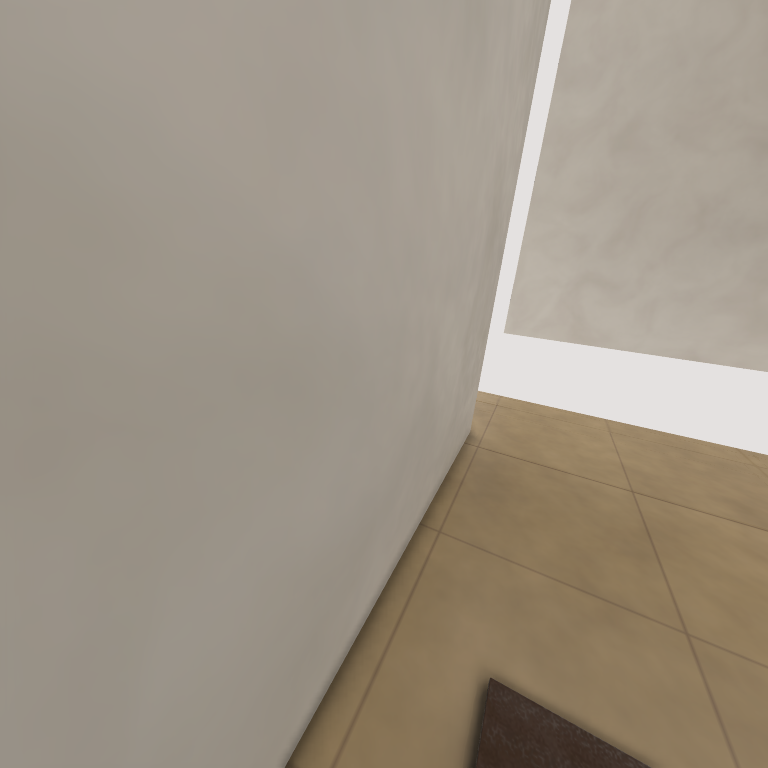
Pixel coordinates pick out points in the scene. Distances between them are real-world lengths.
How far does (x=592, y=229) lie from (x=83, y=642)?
3.80 meters

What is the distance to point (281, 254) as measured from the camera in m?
0.21

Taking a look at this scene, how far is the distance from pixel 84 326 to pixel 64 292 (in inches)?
0.52

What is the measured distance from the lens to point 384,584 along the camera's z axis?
0.60 m

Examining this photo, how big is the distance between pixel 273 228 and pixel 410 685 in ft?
1.98

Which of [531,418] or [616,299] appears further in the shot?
[616,299]

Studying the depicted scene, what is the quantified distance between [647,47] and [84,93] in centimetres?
408.5

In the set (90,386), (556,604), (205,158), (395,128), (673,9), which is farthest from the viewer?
(673,9)

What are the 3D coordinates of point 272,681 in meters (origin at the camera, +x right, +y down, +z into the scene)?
(-0.107, 0.286, 0.312)

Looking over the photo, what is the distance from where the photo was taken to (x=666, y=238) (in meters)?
2.76

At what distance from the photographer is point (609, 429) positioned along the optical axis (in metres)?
1.36

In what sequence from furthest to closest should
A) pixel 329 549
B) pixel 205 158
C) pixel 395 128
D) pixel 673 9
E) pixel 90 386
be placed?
pixel 673 9 → pixel 329 549 → pixel 395 128 → pixel 205 158 → pixel 90 386

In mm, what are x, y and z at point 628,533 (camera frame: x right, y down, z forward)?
(596, 365, 791)

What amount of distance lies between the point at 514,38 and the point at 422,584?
3.365 feet

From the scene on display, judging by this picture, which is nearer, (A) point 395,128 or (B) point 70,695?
(B) point 70,695

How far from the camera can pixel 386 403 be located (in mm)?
419

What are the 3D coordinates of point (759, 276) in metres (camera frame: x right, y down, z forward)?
(2.984, -0.854, 2.576)

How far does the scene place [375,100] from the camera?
259 millimetres

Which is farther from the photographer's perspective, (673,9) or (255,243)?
(673,9)

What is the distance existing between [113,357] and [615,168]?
12.619 ft

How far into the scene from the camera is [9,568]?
0.12 meters

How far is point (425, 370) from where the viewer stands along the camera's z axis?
1.777 ft

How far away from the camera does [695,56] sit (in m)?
2.42
